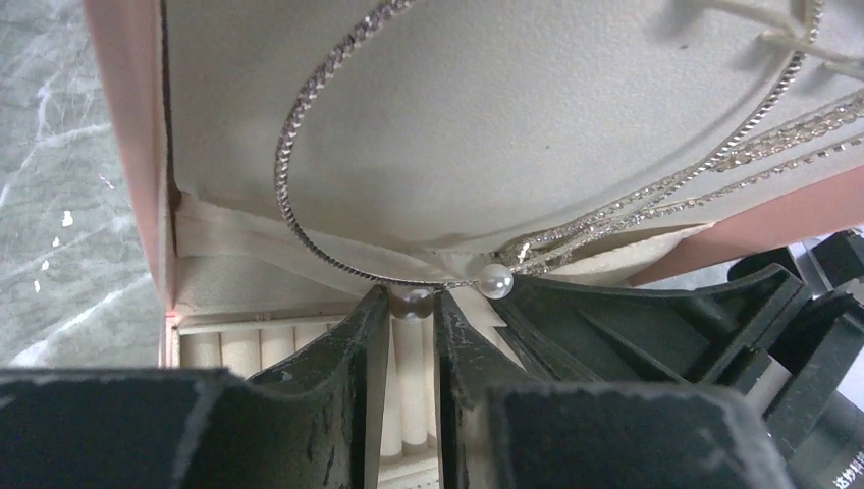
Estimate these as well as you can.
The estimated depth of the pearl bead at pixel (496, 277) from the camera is 17.1 centimeters.
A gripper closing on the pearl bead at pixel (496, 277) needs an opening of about 1.3 centimeters.
